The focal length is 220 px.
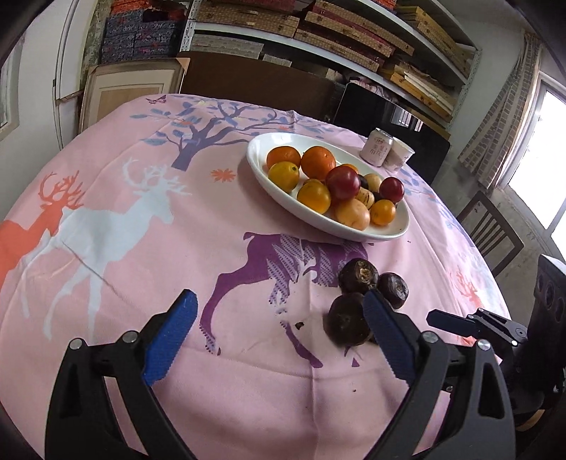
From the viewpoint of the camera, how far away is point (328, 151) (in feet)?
0.854

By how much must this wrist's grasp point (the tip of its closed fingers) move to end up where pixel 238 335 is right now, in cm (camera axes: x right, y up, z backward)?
(-2.9, -3.7, -0.8)

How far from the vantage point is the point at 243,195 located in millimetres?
246

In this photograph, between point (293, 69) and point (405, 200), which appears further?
point (293, 69)

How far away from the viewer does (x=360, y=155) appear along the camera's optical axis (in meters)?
0.512

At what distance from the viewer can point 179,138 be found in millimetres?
307

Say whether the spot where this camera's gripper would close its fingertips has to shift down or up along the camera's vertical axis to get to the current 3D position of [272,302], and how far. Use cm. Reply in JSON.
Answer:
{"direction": "down", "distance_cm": 2.0}

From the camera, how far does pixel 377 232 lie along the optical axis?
0.875 ft

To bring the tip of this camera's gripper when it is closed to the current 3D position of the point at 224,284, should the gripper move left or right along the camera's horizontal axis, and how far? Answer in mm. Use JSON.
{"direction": "left", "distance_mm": 43}

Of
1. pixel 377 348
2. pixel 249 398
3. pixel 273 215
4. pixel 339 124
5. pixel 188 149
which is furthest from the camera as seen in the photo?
pixel 339 124

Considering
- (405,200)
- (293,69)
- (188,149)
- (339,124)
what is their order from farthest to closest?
(339,124) > (293,69) > (405,200) > (188,149)

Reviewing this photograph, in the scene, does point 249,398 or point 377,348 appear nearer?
point 249,398

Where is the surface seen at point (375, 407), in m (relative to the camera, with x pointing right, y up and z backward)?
(0.075, -0.136, -0.117)

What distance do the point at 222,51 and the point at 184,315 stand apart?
50.36 inches

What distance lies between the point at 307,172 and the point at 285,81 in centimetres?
101.3

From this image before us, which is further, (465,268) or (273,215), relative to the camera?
(465,268)

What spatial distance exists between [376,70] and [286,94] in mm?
617

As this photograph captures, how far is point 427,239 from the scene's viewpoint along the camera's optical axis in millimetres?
323

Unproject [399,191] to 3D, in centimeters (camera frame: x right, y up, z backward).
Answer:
(16.9, 5.9, -27.2)

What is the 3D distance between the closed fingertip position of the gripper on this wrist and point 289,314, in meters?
0.045

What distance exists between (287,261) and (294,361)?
89 millimetres

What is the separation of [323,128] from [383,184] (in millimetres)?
374

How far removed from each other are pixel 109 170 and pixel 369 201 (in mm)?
329

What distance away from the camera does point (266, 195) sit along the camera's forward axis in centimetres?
25.7

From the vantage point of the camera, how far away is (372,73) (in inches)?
37.70

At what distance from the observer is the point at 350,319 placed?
144 millimetres

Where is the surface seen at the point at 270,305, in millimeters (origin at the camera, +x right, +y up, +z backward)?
(-7, -57, -165)
